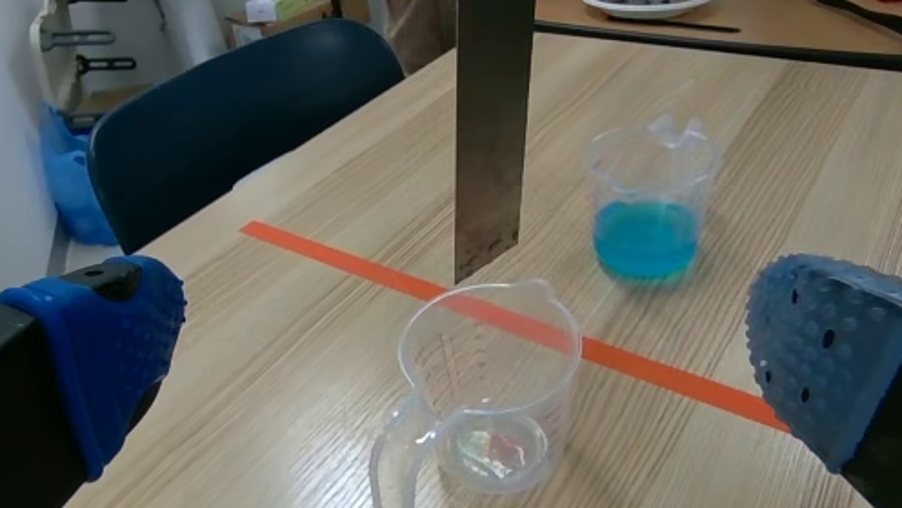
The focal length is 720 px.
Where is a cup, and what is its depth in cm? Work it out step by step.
Pixel: (651, 172)
Endpoints: (654, 121), (654, 279)
Span in pixels = 279 - 121 = 158 px
Real span ~ 12.1 cm
Distance = focal length * real span / span in pixels = 720 * 12.1 / 158 = 55.1 cm
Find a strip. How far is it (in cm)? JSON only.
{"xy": [697, 388], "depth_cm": 43.4}
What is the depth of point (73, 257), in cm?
201.1
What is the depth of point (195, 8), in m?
2.527
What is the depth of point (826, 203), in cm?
57.3
